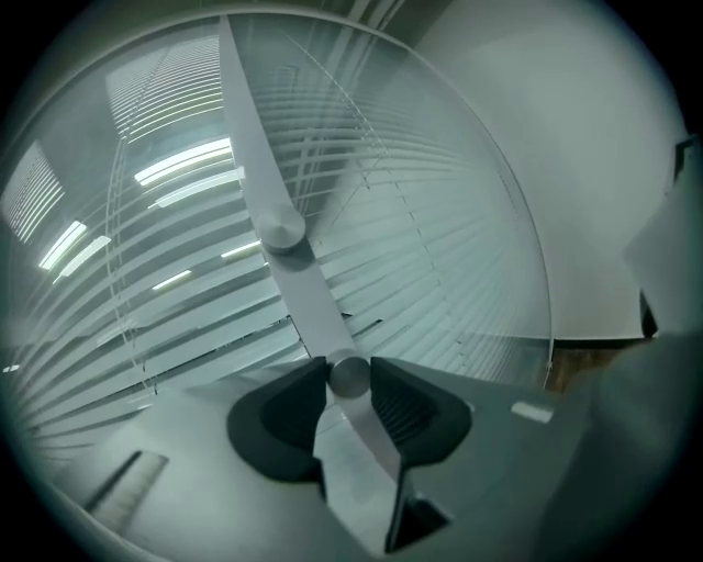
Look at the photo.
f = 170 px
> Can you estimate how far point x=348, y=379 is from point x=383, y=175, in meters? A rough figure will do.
0.23 m
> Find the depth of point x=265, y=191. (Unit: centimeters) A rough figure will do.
10 cm
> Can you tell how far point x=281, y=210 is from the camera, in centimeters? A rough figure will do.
9 cm
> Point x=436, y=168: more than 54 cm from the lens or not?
no
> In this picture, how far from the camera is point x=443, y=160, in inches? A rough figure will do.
11 in
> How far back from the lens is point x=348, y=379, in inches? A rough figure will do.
4 in
